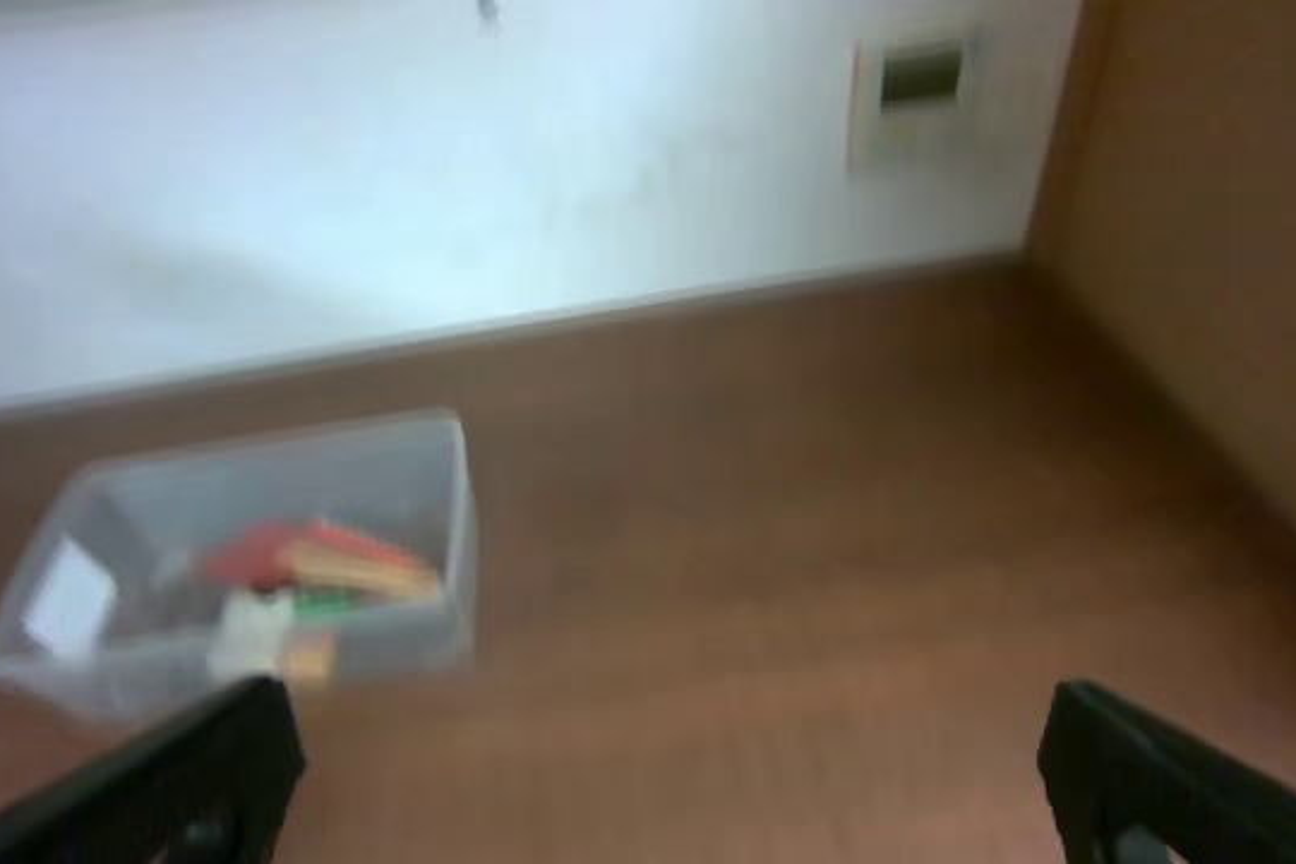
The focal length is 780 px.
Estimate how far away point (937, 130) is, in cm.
82.3
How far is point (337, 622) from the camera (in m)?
0.519
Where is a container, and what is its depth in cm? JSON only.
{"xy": [308, 476], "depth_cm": 65.3}
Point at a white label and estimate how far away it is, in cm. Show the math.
Position in the image: (73, 601)
Endpoints: (38, 585), (106, 616)
Size in pixels = sqrt((106 - 38)^2 + (616 - 585)^2) = 75 px
True size ≈ 5.7 cm
Distance = focal length * true size / size in pixels = 780 * 5.7 / 75 = 59.3 cm
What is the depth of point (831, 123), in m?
0.806
